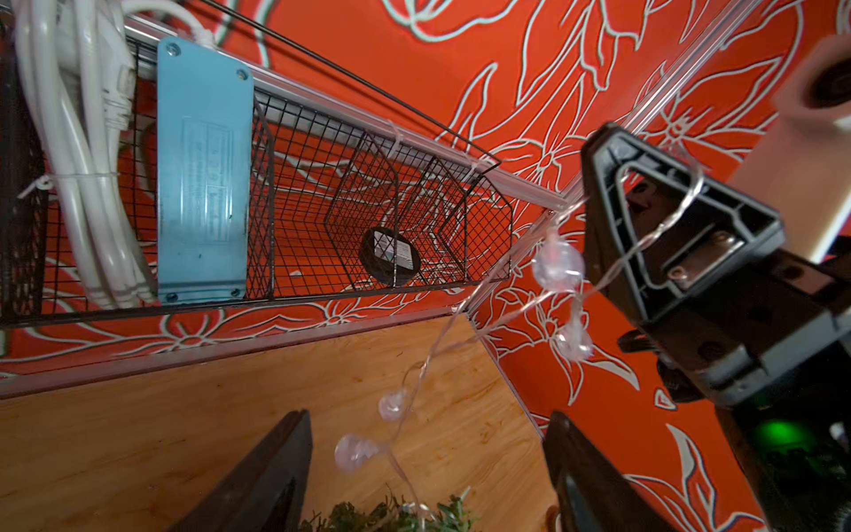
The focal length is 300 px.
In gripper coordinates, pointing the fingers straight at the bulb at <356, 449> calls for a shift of 11.4 cm to the left and 36.6 cm down.
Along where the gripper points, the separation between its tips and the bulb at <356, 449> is 22.2 cm.
